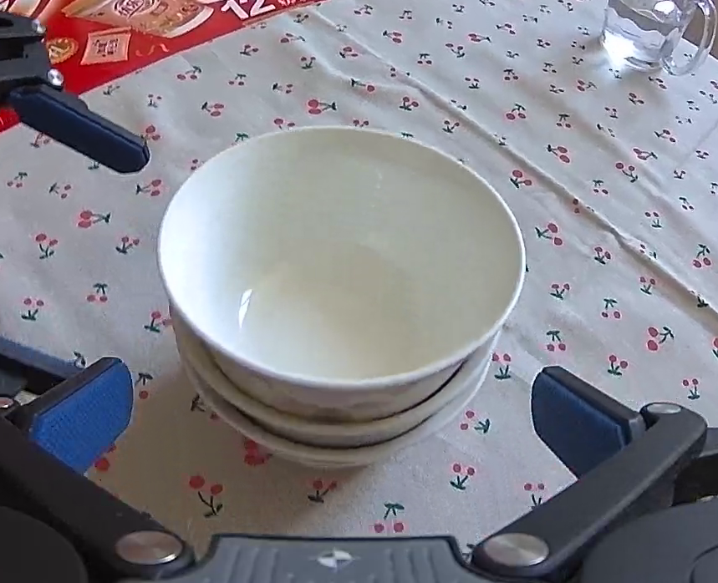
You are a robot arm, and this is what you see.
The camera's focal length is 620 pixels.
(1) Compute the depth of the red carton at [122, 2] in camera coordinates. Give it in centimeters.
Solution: 46.9 cm
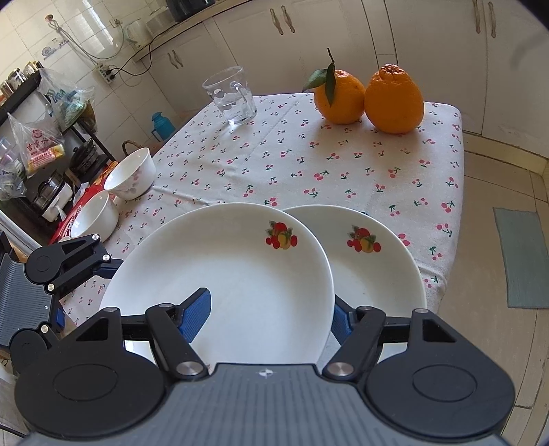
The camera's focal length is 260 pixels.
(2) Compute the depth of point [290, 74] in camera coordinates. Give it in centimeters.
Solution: 106.5 cm
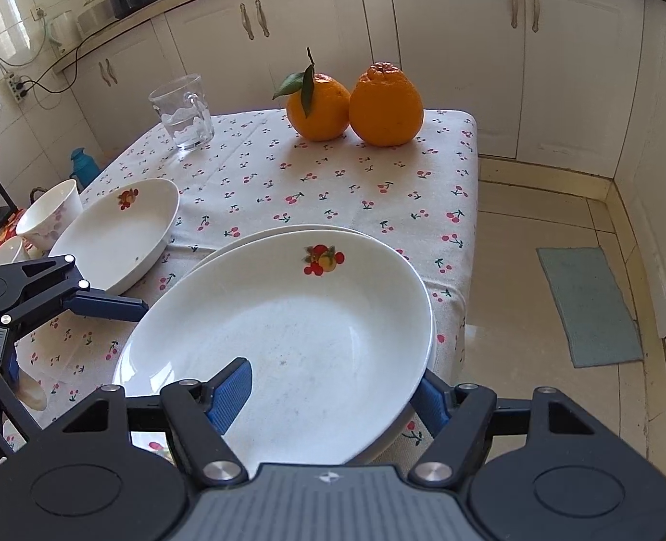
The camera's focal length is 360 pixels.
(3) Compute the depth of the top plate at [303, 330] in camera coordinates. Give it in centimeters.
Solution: 18.4 cm
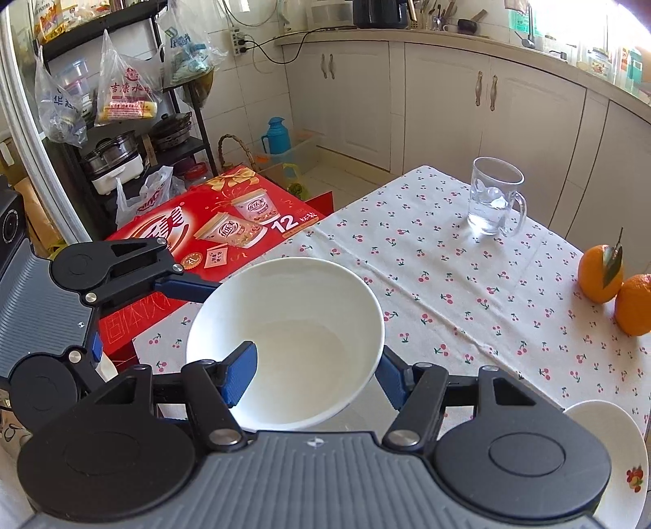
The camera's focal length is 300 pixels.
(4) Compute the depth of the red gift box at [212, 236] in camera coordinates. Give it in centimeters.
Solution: 50.2 cm
